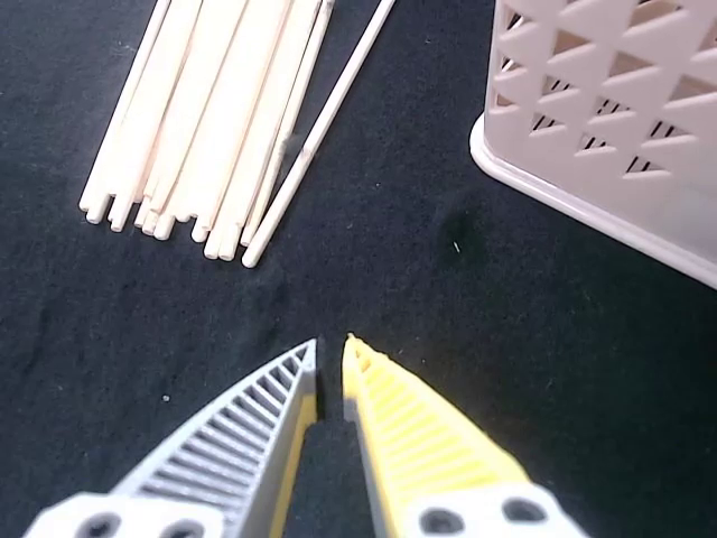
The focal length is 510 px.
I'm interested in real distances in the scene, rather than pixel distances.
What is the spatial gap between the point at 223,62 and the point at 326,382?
15.0 centimetres

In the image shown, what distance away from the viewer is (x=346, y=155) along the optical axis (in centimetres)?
20.2

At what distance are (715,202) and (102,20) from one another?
270 mm

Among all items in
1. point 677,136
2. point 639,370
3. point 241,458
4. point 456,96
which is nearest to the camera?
point 241,458

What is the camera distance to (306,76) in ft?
0.72

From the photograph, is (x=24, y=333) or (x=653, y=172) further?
(x=24, y=333)

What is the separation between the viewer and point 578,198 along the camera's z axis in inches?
6.98

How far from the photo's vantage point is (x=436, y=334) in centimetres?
17.0

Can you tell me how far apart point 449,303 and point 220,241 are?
0.291 ft

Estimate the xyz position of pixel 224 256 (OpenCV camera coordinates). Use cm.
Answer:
(-4.6, -0.2, 19.2)

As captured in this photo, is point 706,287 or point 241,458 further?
point 706,287

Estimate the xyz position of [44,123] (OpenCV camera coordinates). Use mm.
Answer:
(-137, -63, 232)

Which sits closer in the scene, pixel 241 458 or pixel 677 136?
pixel 241 458

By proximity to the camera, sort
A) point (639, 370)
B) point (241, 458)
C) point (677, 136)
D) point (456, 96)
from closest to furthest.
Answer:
point (241, 458), point (677, 136), point (639, 370), point (456, 96)

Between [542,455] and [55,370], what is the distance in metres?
0.17

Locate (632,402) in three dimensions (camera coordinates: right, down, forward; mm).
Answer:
(86, 42, 154)

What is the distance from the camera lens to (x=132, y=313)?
189 millimetres

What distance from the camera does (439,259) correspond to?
0.18 meters

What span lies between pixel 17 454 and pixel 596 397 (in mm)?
192

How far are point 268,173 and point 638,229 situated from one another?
0.442 ft

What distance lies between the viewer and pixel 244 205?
198 mm

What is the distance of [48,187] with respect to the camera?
0.22 meters

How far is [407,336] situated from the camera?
17.1 cm
